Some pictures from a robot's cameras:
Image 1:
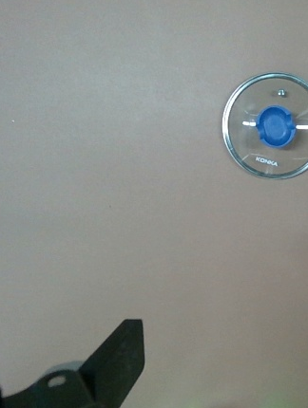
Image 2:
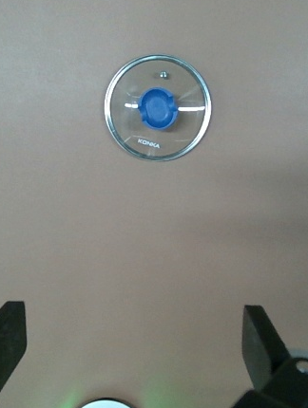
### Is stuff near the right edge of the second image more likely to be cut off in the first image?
Yes.

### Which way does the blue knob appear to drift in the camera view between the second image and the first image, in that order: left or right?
Right.

